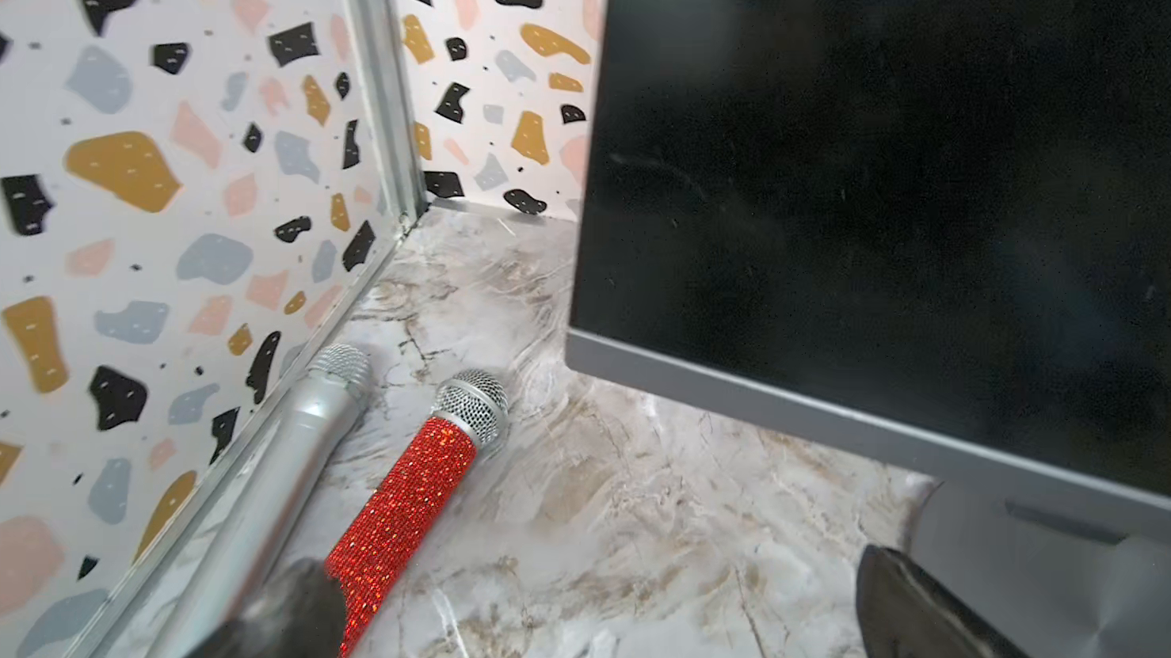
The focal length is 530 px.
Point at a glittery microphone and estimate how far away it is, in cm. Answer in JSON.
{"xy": [368, 558], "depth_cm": 28.1}
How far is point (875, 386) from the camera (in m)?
0.15
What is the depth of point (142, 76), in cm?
31.8
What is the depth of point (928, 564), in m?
0.33
